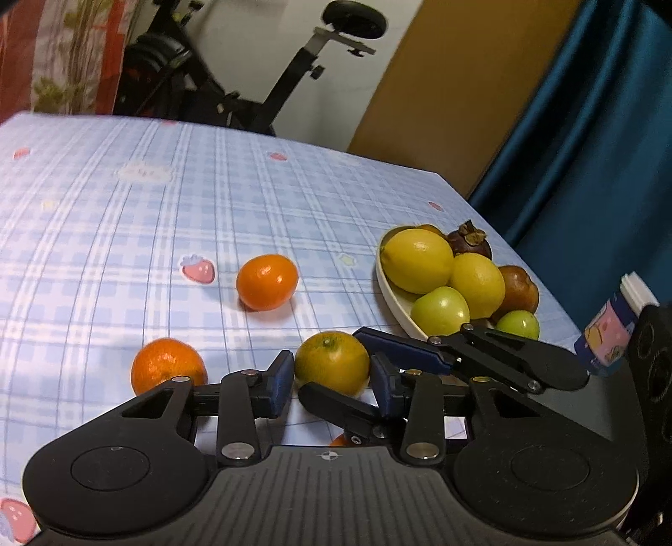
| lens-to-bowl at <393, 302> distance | 230mm |
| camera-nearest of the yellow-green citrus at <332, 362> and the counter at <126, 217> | the yellow-green citrus |
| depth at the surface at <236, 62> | 1016mm |
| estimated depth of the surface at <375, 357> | 135mm |
